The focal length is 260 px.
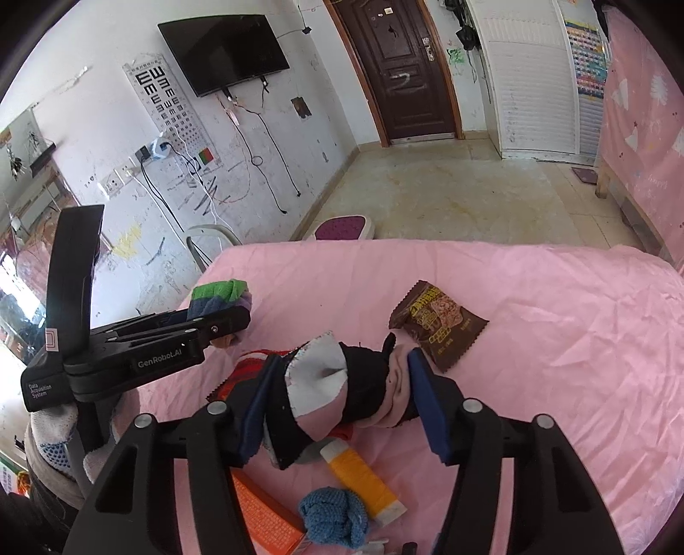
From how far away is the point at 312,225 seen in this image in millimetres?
1832

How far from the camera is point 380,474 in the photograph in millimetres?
117

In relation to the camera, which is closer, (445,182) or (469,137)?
(445,182)

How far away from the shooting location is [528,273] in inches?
6.40

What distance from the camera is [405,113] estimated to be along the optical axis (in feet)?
7.104

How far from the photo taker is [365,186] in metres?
1.997

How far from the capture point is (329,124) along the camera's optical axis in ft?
6.741

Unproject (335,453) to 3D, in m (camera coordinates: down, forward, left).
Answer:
(0.087, 0.122, 0.004)

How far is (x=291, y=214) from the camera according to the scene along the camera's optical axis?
1.651 meters

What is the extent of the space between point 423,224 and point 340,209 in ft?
2.227

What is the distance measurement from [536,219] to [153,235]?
1902 mm

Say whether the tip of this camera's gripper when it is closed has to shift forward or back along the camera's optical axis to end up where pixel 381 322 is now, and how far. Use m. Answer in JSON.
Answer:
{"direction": "forward", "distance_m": 0.056}

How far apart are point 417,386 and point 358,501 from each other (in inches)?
2.70

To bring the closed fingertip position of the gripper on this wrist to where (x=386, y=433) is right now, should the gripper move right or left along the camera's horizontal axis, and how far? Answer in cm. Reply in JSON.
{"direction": "right", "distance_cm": 2.3}

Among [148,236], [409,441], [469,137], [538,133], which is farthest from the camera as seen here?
[469,137]

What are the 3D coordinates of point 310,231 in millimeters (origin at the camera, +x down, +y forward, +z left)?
(-415, 1785, 232)

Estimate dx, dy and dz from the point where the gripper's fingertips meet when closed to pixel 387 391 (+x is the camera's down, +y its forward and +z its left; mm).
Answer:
(5, -27, -17)

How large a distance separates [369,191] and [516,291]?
75.20 inches

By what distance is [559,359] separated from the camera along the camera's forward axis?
0.117 meters

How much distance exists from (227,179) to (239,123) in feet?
1.223

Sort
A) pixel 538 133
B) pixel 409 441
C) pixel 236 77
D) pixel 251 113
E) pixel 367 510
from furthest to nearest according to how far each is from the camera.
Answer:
pixel 538 133, pixel 251 113, pixel 236 77, pixel 409 441, pixel 367 510

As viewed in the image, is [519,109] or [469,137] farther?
[469,137]

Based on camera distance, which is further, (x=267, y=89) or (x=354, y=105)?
(x=354, y=105)

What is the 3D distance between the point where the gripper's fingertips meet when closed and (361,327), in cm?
6.1

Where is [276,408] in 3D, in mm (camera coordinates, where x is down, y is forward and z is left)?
(42, 85, 24)

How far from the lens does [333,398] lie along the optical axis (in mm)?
91

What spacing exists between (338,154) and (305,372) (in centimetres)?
248.4
